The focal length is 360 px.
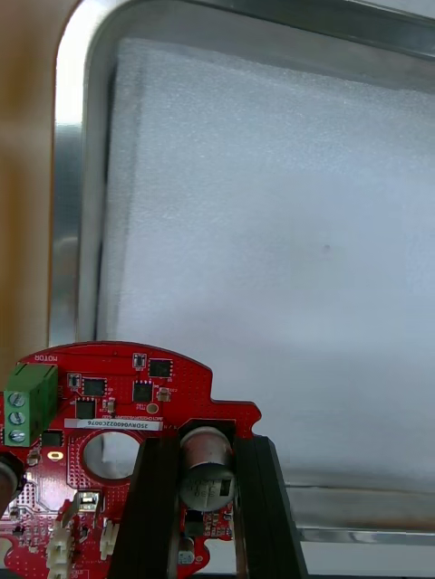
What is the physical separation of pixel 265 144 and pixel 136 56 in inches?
2.47

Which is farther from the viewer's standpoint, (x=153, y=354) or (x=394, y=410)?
(x=394, y=410)

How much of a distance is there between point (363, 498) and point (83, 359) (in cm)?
21.3

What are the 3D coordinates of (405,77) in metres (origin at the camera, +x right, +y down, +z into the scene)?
(0.081, -0.084, 0.145)

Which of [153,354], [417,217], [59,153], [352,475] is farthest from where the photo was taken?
[352,475]

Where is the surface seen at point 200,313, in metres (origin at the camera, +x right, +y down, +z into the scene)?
(-0.004, 0.017, 0.181)

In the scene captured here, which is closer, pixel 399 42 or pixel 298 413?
pixel 399 42

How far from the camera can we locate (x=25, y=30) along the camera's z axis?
13.9 centimetres

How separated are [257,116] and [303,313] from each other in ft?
0.322

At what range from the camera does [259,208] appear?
0.543 ft

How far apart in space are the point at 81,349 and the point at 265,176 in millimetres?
108

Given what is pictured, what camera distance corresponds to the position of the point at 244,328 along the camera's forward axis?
0.609ft

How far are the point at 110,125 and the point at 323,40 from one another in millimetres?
85

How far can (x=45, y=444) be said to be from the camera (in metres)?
0.109

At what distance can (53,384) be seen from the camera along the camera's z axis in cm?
10.4

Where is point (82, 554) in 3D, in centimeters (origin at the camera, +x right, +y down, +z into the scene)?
(-4.2, 9.1, 11.8)

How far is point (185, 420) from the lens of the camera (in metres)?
0.110

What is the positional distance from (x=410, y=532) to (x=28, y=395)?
240 millimetres

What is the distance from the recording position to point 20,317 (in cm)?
17.9

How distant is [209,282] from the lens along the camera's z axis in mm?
175

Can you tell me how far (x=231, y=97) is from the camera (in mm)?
149

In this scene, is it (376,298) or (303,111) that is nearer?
(303,111)

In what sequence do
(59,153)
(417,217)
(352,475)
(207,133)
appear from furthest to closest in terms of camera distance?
(352,475) → (417,217) → (207,133) → (59,153)
